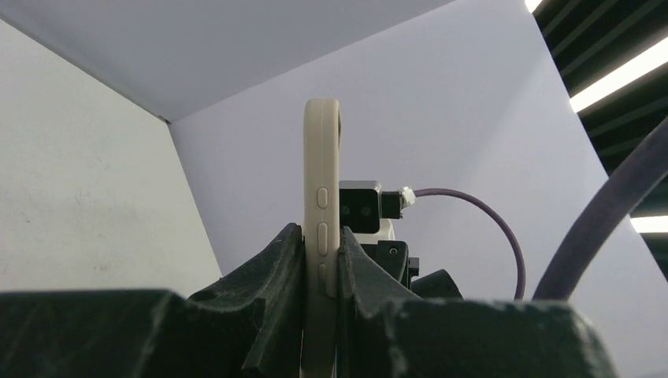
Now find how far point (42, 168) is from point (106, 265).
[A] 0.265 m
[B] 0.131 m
[B] 0.131 m
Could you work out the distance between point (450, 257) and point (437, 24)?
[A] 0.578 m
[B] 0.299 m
[A] 0.578 m
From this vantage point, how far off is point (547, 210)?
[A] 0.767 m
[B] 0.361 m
[A] 0.767 m
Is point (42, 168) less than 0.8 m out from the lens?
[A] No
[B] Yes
[B] Yes
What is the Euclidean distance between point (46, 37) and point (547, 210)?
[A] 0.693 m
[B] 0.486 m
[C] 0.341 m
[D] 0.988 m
[D] 0.988 m
